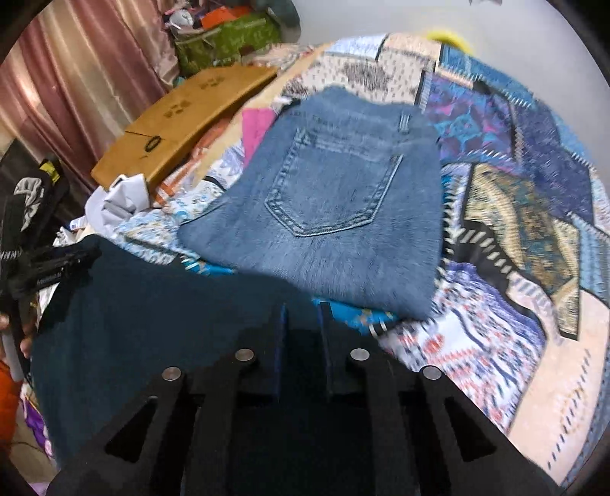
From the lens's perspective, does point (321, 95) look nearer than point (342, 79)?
Yes

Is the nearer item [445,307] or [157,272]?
[445,307]

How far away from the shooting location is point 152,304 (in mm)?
144

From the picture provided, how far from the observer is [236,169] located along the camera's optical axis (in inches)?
11.51

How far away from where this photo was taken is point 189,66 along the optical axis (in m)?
1.039

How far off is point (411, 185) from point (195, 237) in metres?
0.207

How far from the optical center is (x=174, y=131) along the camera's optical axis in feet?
1.325

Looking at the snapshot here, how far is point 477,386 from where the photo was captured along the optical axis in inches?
4.35

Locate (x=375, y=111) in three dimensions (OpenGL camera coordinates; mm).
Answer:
(102, 189, -261)

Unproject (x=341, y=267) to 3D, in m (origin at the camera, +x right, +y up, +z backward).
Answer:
(0.028, -0.009, -0.153)

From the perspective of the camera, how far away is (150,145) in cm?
39.9

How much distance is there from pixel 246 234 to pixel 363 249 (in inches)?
4.05

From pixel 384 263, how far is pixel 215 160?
0.273 m

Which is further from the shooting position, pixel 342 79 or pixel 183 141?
pixel 183 141

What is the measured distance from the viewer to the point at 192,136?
39.5cm

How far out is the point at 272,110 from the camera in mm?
310

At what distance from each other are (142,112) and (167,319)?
4.927ft
